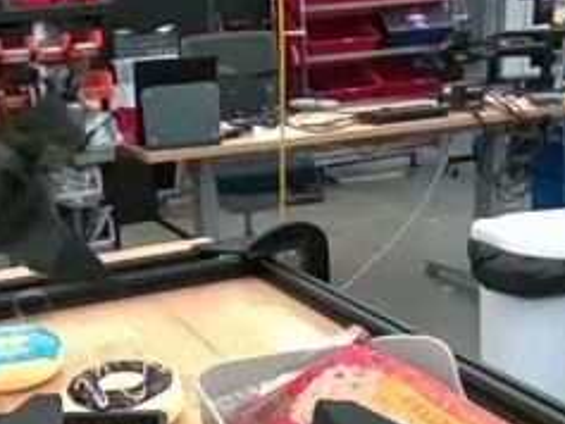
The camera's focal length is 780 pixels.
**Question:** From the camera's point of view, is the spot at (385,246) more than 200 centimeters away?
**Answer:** Yes.

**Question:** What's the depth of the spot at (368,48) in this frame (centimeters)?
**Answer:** Approx. 490.3 centimeters.

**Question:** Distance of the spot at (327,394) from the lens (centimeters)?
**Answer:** Approx. 37.5 centimeters.

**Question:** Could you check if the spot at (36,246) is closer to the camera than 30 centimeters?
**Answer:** No.

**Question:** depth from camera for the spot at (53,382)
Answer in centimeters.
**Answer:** Approx. 56.1 centimeters.

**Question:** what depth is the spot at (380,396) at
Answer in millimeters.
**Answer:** Approx. 366 millimeters.

